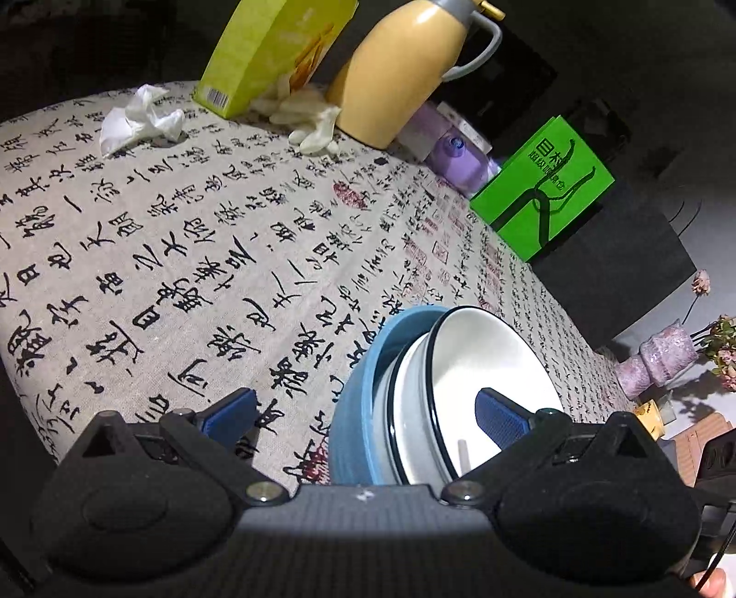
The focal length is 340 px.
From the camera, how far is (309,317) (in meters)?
0.22

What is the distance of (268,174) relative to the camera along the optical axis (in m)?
0.29

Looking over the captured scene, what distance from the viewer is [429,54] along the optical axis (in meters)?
0.39

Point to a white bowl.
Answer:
(464,382)

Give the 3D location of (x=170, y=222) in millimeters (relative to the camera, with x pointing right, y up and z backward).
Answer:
(-127, 54, -193)

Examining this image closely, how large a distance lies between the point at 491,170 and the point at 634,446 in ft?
2.18

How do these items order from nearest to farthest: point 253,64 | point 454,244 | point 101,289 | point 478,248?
point 101,289 < point 253,64 < point 454,244 < point 478,248

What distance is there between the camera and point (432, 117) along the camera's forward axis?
592 mm

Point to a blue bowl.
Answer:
[364,368]

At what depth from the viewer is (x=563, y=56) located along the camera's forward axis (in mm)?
2382

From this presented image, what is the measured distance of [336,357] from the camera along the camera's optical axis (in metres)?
0.21

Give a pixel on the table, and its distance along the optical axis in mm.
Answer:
(184,239), 193 mm

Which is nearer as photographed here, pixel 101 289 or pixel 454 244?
pixel 101 289

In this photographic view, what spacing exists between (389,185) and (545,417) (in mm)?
401

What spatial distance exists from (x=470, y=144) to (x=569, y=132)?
0.677 ft

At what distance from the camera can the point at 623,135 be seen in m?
2.23

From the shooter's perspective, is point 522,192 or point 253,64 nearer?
point 253,64

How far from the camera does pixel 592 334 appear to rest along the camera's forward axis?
664mm

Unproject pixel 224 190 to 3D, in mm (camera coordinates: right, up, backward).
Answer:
(-111, 90, -241)

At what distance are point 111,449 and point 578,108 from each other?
3671 mm
